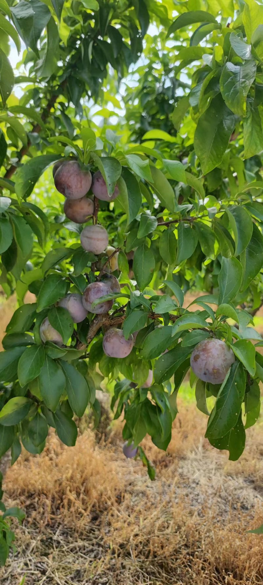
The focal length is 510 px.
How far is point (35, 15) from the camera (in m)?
0.51
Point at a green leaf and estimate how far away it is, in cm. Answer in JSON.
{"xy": [213, 134], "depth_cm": 52.8}
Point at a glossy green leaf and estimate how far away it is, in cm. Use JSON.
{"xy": [30, 364], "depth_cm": 60.8}
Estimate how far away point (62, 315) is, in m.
0.62
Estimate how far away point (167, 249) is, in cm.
65.9
